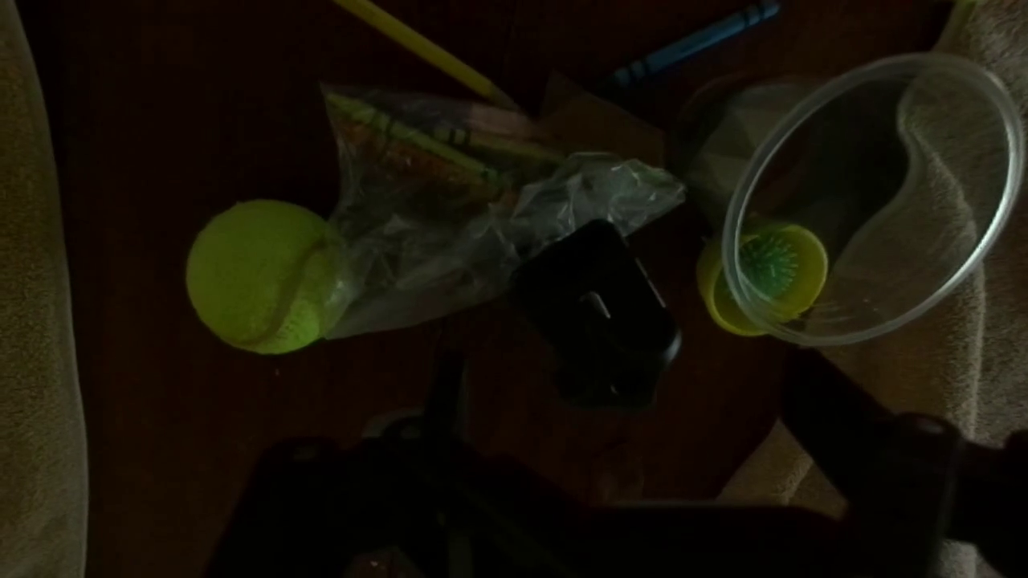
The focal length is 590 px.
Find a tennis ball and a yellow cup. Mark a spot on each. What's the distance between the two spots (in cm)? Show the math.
Tennis ball: pixel (265, 276), depth ≈ 22.2 cm
Yellow cup: pixel (715, 305), depth ≈ 28.3 cm
Gap across the image ≈ 19.0 cm
Depth gap = 28.3 - 22.2 = 6.1 cm
Straight-line distance = √(gap across the image² + depth gap²) = √(19.0² + 6.1²) = 20.0 cm
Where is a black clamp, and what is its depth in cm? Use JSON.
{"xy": [598, 313], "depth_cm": 20.4}
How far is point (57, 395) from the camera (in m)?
0.30
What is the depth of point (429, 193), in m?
0.23
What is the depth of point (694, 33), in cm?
25.3
